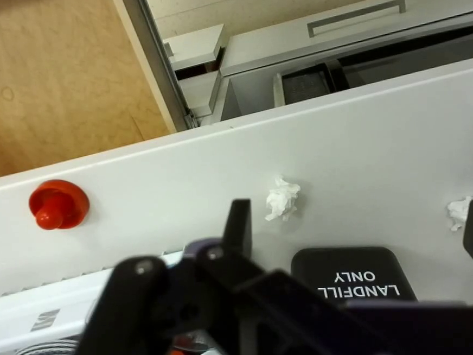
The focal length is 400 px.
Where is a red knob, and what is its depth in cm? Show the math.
Pixel: (58, 202)
Edges: (58, 179), (60, 228)
Size in the image = sqrt((60 - 58)^2 + (228 - 179)^2) = 49 px
Real size ≈ 6.8 cm
Distance = focal length * real size / size in the image = 400 * 6.8 / 49 = 55.5 cm
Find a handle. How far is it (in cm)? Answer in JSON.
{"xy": [398, 2], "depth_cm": 98.3}
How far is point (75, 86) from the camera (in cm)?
66.4
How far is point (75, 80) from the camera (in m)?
0.659
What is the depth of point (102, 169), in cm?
55.7
